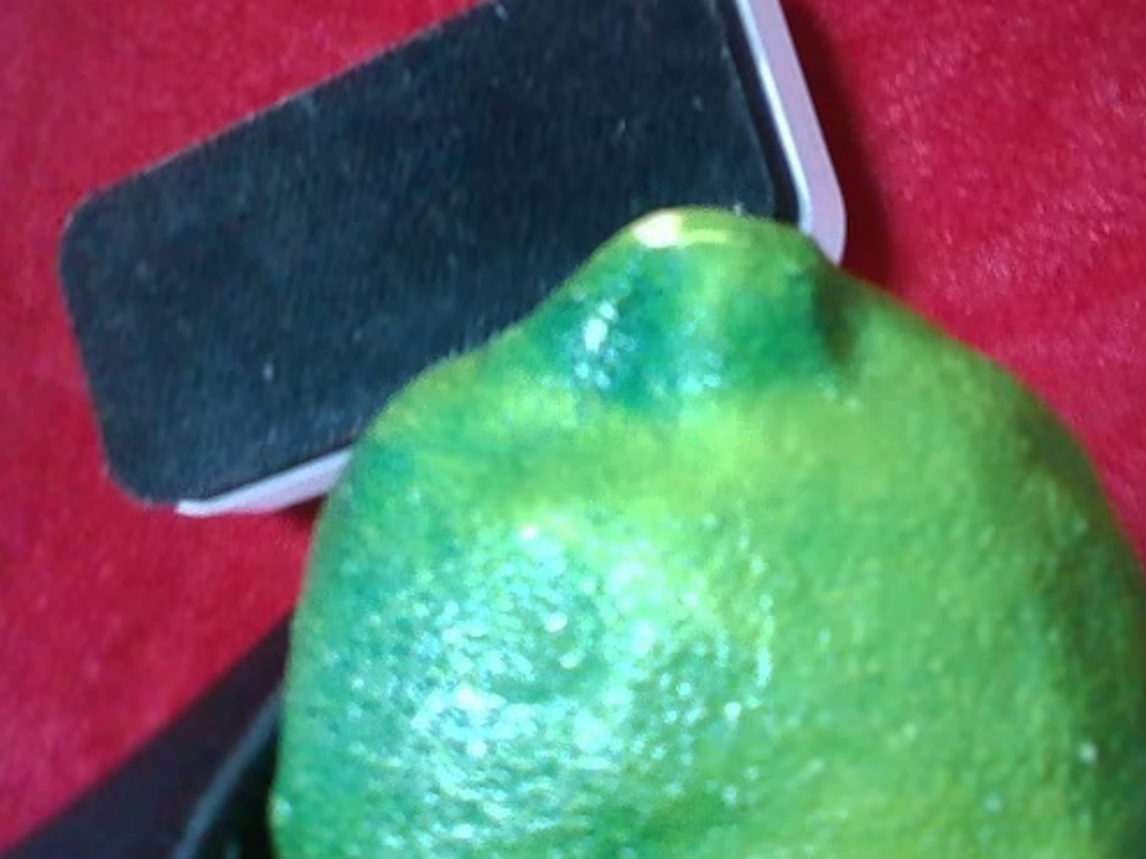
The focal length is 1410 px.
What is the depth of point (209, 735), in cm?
8.4
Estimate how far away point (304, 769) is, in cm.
8.3
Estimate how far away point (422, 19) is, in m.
0.243
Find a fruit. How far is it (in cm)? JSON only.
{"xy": [716, 582], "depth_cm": 7.8}
